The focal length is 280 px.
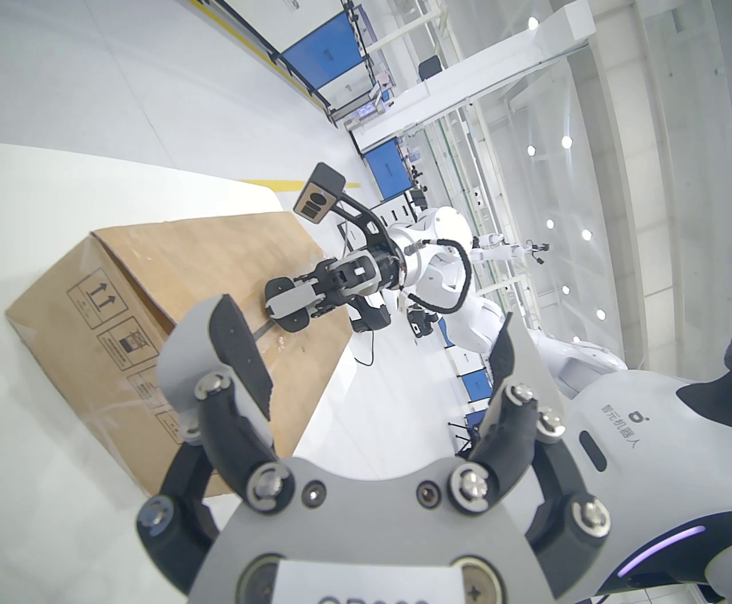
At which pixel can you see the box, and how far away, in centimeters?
(187,267), 21.3 centimeters

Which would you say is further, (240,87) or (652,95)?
(652,95)

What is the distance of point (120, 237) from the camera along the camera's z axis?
0.589 ft

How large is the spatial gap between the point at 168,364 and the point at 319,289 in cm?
19.6

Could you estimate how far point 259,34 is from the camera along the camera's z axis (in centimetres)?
265.9

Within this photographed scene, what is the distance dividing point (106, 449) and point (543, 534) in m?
0.36

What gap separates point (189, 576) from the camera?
0.06 metres

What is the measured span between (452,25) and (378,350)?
19.607 ft

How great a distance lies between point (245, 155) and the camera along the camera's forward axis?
1.90m

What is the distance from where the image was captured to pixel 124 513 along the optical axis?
0.794 feet

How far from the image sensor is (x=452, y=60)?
16.231 ft

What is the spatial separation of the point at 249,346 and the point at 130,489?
299mm

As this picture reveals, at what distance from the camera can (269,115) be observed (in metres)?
2.55

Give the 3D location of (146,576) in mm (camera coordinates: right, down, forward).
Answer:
(-219, 264, 234)

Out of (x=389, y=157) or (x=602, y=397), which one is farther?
(x=389, y=157)

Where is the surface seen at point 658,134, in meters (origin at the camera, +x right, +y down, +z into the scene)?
(4.195, -2.480, 3.591)

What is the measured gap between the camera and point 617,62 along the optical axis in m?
3.38

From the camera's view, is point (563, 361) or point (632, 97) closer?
point (563, 361)
